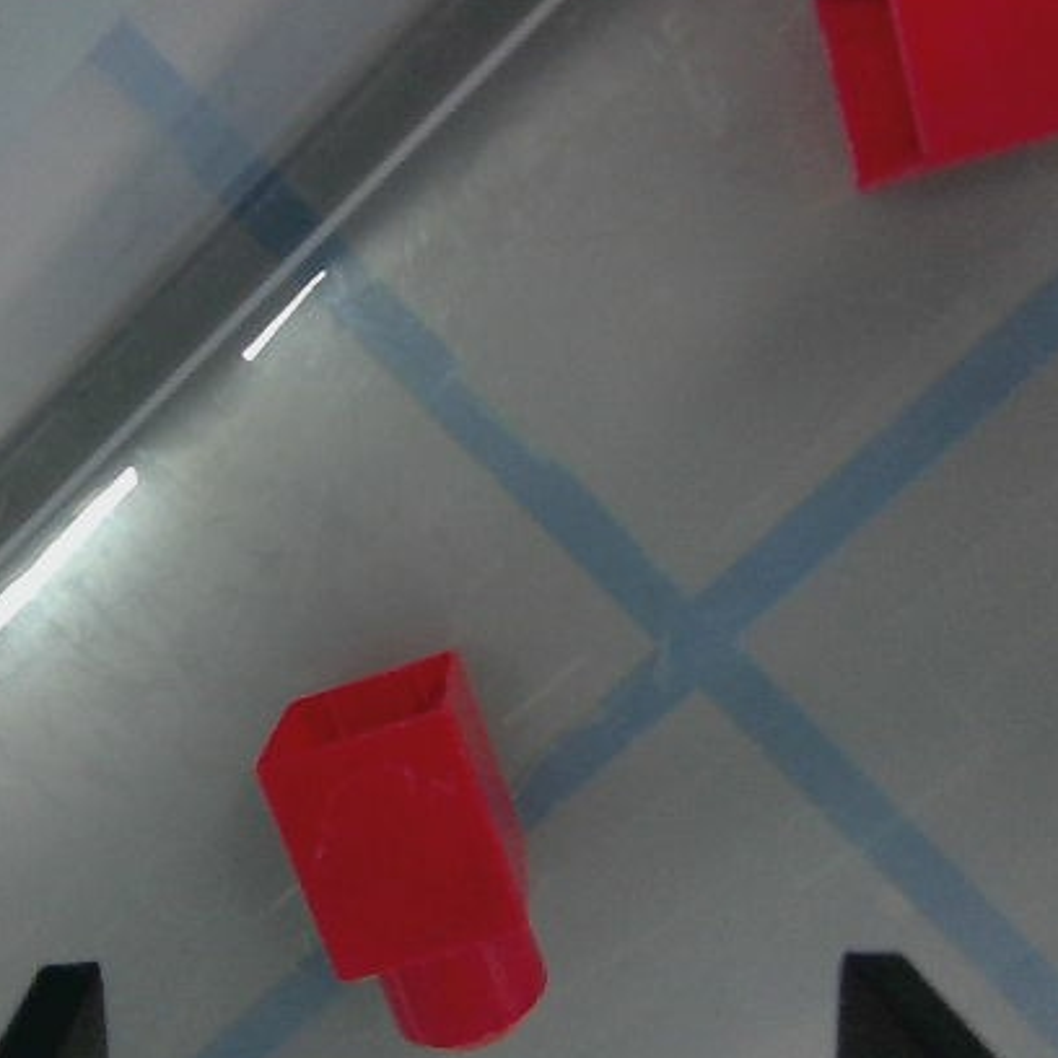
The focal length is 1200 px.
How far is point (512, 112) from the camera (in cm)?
18.9
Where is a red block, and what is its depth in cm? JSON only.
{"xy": [382, 787], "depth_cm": 17.2}
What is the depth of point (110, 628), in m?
0.211
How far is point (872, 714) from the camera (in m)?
0.200
